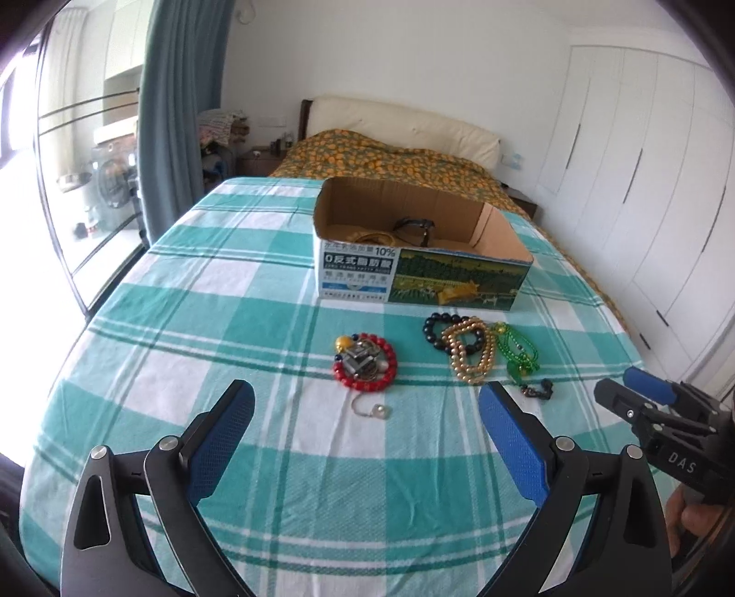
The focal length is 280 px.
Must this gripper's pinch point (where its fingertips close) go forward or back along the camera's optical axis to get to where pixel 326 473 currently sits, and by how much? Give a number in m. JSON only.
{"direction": "forward", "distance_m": 0.057}

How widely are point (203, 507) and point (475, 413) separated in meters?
0.253

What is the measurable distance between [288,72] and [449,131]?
4.769ft

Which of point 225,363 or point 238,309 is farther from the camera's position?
point 238,309

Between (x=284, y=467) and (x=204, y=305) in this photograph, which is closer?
(x=284, y=467)

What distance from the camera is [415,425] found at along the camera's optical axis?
0.232m

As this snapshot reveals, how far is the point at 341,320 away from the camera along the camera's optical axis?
319 mm

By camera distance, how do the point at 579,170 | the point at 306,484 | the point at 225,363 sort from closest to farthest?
the point at 306,484, the point at 225,363, the point at 579,170

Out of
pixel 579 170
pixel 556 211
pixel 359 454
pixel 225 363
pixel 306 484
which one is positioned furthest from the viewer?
pixel 556 211

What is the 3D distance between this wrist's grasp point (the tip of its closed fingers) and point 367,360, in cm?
13.3

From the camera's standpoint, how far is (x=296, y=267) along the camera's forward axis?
1.253 ft

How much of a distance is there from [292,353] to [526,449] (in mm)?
238

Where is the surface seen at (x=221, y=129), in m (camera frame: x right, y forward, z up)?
(-1.105, 1.676, 1.344)

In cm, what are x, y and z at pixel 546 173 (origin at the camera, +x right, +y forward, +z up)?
(184.9, 222.4, 132.5)

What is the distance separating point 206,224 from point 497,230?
0.515 meters

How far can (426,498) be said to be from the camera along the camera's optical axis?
0.181 m

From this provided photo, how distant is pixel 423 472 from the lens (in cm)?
19.9

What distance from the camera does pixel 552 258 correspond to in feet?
1.831

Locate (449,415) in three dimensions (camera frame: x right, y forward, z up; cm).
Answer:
(8.0, 24.4, -10.5)

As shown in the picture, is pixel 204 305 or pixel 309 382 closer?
pixel 309 382

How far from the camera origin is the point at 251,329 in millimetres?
288

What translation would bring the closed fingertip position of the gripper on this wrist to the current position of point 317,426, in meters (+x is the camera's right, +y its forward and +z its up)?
(-0.039, 0.089, -0.067)

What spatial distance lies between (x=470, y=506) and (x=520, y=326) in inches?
10.29

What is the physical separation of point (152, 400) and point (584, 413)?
47.0 centimetres

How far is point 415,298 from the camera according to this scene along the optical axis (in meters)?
0.349

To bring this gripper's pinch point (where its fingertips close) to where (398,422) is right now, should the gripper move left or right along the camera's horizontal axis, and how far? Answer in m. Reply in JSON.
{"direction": "right", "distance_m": 0.030}

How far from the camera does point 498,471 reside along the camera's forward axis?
20.0 centimetres
